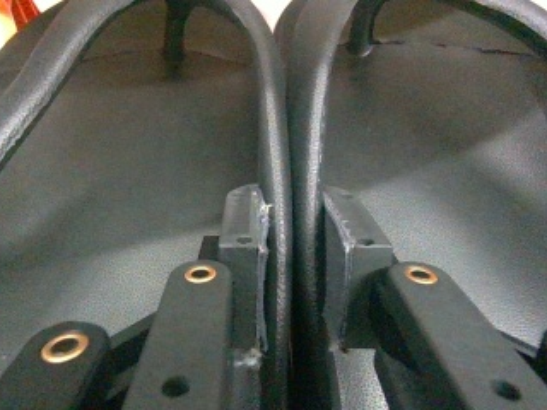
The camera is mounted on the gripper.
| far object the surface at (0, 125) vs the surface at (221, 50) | The surface at (221, 50) |
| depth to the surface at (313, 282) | 0.092 metres |
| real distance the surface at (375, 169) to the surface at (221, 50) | 0.101 metres |
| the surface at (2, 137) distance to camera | 0.089 metres |
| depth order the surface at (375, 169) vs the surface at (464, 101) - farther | The surface at (464, 101) |
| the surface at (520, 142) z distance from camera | 0.174 metres |
